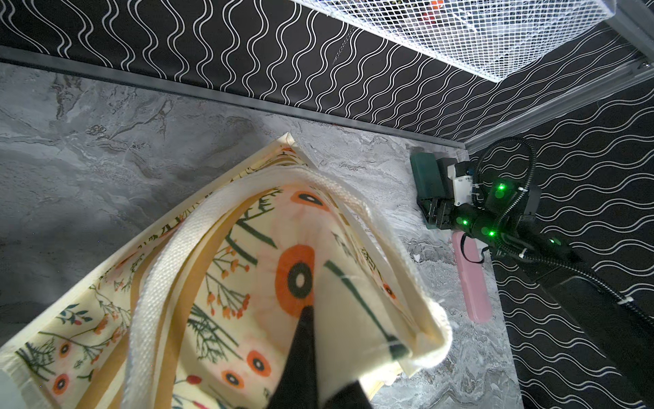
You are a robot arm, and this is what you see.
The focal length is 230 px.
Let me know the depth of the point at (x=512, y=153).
Roughly 0.700 m from the viewpoint.
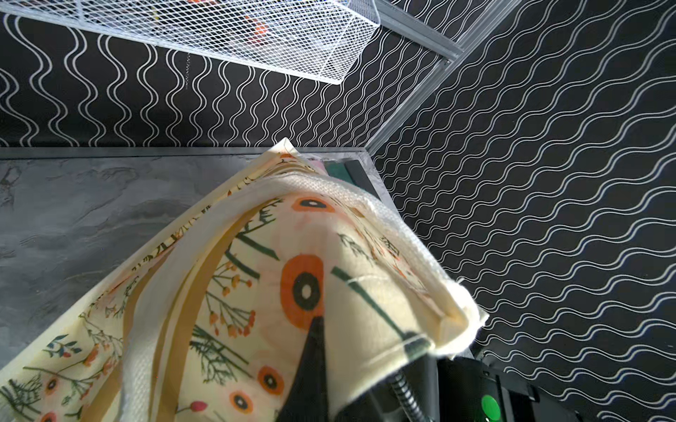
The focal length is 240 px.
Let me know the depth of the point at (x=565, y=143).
Roughly 0.536 m from the viewpoint.
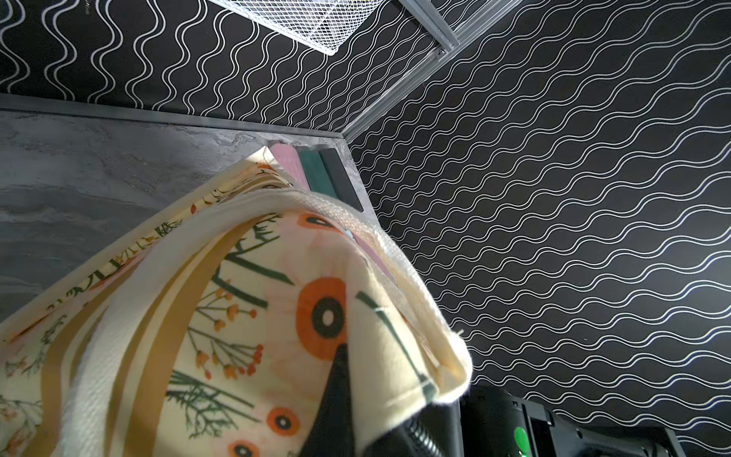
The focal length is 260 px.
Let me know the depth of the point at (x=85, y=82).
Roughly 0.376 m from the viewpoint.
